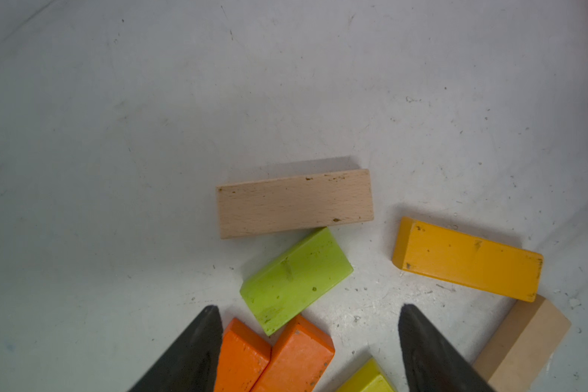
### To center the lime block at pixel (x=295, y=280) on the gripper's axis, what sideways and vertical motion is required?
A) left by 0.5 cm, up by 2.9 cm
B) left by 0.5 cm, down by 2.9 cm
B

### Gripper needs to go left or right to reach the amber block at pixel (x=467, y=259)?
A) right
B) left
A

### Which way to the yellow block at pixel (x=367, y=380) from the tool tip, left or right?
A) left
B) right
B

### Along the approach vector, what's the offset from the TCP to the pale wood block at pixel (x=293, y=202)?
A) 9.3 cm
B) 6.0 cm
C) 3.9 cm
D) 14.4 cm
B

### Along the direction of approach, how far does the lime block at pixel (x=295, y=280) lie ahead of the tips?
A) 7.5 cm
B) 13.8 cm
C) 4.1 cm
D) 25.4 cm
C

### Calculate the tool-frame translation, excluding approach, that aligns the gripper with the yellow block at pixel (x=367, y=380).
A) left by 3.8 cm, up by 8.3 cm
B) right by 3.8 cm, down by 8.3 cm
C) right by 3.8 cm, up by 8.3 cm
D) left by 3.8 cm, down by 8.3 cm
B

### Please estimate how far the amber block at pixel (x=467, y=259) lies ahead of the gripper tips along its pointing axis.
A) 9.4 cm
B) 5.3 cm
B

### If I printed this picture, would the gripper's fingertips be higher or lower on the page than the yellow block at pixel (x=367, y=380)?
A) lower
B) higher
B

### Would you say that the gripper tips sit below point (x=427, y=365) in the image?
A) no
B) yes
A

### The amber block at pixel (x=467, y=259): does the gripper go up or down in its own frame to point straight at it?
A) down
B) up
A

